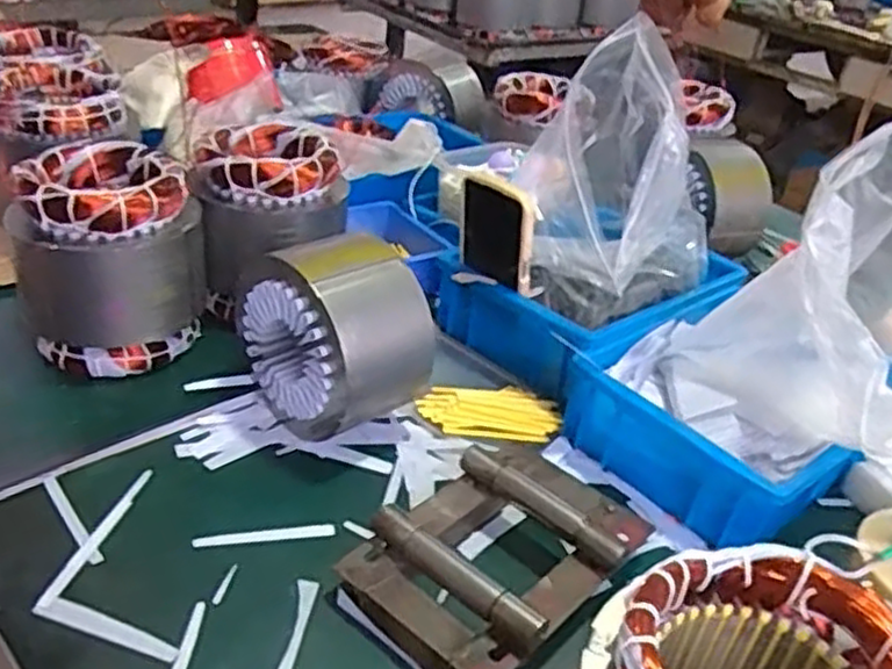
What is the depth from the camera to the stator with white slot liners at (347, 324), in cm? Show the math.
Opposite edges: (296, 245), (367, 422)
Real span across the line of sight ~ 15.5 cm
Span in the image = sqrt((367 - 296)**2 + (422 - 245)**2) = 191 px
Focal length ~ 830 px
Distance from the camera = focal length * real span / span in the image = 830 * 15.5 / 191 = 67.4 cm
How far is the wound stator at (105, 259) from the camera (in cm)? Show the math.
Opposite edges: (105, 140), (105, 378)
Real span across the line of sight ~ 20.4 cm
Span in the image = 378 - 140 = 238 px
Distance from the camera = focal length * real span / span in the image = 830 * 20.4 / 238 = 71.1 cm
